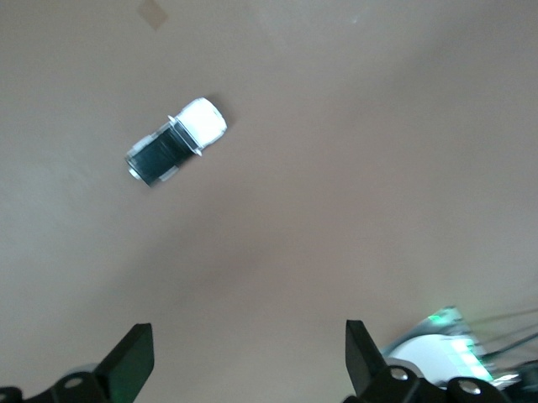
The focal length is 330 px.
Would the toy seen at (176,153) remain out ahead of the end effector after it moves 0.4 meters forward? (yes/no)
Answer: no
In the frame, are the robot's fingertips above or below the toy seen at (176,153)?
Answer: below
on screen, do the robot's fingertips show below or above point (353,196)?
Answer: below
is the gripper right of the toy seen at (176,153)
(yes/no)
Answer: yes
